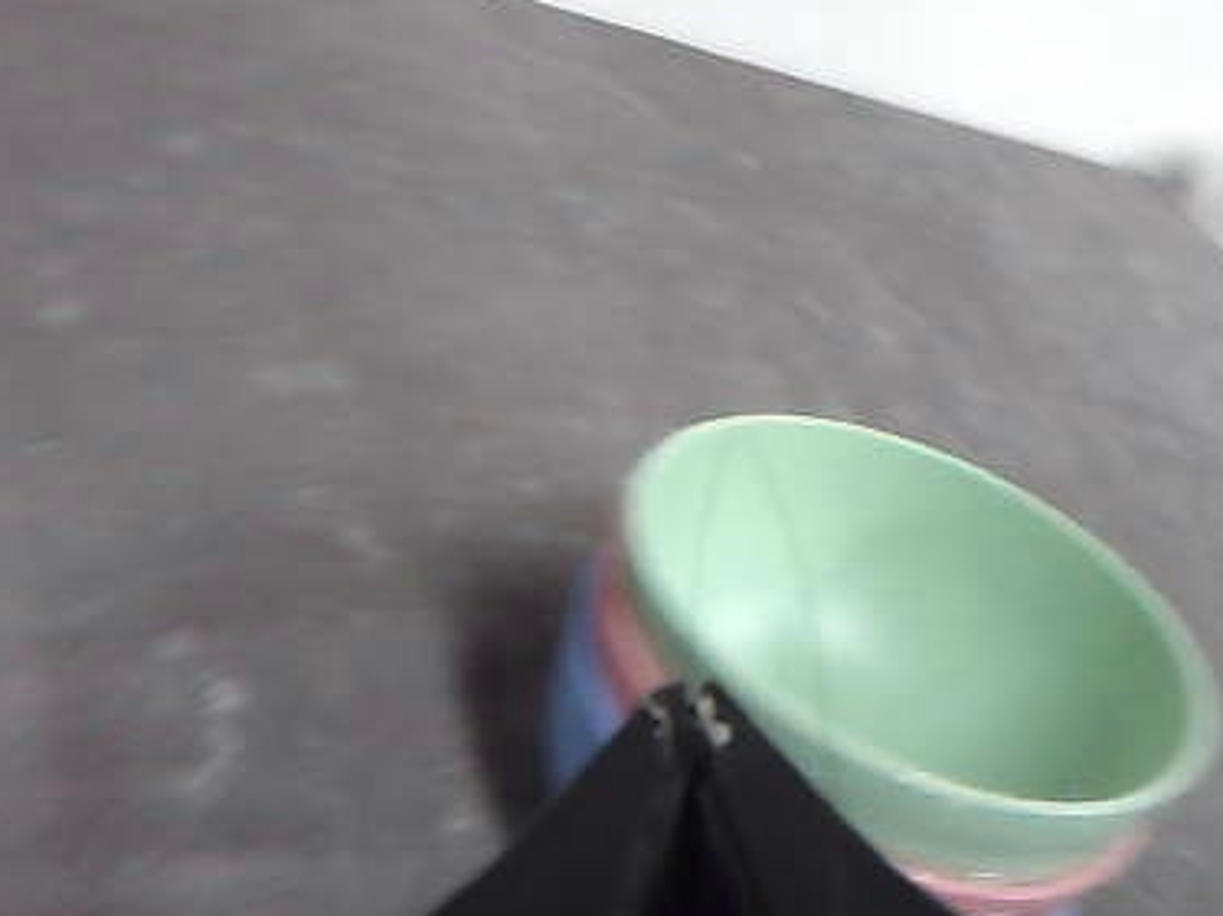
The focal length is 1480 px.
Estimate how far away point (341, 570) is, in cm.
44.4
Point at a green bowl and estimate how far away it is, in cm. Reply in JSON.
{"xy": [949, 659], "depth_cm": 43.8}
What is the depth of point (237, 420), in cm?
47.3
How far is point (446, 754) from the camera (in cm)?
40.9
